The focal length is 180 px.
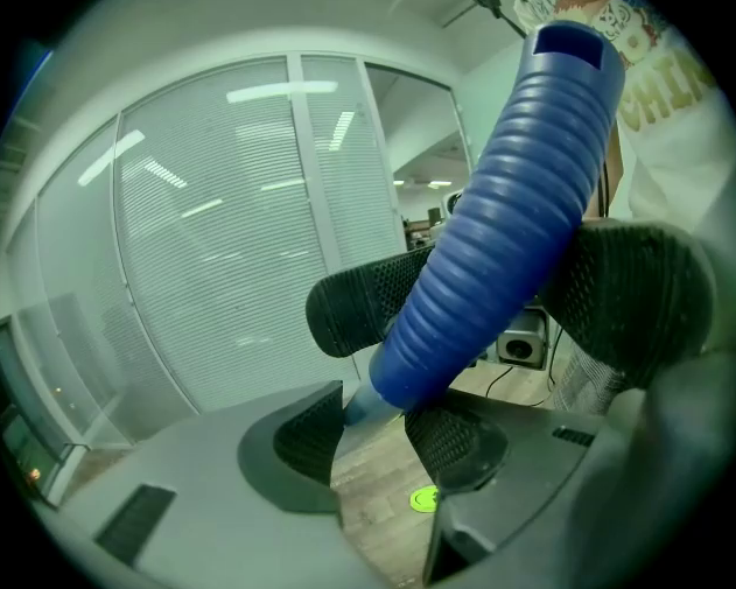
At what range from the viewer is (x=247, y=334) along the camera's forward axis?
2.960 feet

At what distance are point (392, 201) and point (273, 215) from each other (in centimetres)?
72.6

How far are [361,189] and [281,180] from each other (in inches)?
18.08

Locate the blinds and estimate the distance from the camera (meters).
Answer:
(215, 253), 0.757 meters

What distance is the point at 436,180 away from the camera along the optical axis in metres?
4.367

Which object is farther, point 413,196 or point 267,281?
point 413,196

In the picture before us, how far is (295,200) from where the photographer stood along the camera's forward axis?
860 mm

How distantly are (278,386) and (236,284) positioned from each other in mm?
712

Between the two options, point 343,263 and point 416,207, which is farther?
point 416,207

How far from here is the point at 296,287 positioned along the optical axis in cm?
96.4

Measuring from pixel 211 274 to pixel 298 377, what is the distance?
2.679 feet

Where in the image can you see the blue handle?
(493, 230)

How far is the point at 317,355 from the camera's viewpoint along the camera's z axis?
109.4 cm

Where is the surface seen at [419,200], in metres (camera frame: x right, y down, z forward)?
(1.463, -2.718, 4.595)

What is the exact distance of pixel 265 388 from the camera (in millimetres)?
1000

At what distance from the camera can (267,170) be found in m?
0.766

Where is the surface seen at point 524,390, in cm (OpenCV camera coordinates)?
(114.1, 70.3, 93.5)

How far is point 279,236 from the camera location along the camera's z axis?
0.871 m

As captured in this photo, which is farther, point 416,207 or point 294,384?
point 416,207
